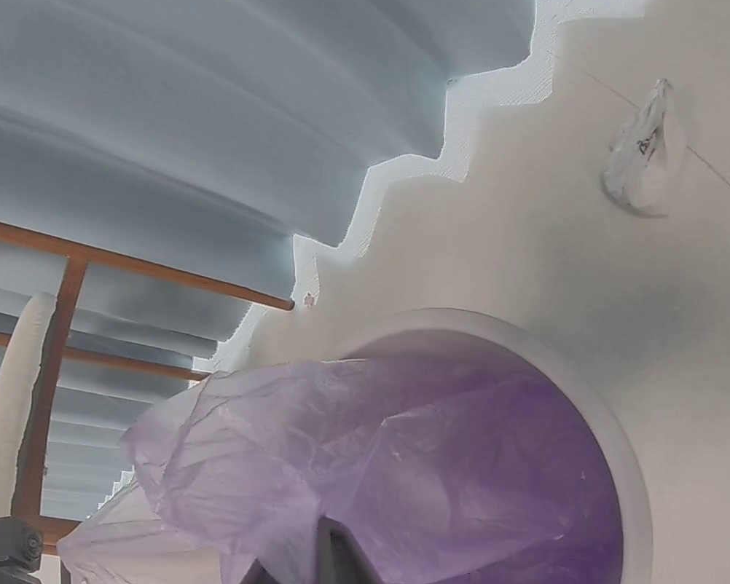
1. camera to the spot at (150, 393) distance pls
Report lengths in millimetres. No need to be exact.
791 mm
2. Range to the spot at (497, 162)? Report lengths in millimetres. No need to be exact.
481 mm
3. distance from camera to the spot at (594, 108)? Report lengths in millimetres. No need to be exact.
400 mm
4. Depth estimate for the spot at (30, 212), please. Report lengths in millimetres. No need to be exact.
388 mm
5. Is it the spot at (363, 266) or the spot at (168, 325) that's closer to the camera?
the spot at (363, 266)
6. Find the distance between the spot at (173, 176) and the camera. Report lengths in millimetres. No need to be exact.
438 mm
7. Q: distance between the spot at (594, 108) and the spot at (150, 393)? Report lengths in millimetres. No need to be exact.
998 mm
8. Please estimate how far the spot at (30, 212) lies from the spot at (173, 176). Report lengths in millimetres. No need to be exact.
213 mm
